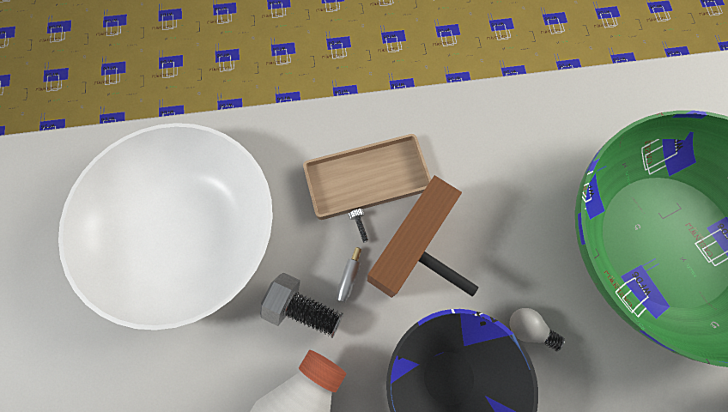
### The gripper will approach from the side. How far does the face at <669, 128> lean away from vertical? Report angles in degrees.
28

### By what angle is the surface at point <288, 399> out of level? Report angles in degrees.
38

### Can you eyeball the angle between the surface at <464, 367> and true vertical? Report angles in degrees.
90

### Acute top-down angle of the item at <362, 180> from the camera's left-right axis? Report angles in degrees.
16

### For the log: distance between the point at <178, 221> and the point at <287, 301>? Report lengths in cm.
11.6

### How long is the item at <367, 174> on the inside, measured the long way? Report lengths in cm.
9.2

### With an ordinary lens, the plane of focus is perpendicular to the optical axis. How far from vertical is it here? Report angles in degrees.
75

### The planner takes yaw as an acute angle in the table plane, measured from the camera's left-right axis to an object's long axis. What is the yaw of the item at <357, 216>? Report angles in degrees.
71

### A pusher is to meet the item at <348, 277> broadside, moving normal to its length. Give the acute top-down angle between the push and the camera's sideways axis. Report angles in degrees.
18

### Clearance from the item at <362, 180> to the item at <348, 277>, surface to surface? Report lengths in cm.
3.0

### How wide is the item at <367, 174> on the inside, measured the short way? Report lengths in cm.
4.5

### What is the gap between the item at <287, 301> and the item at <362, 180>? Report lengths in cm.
5.1

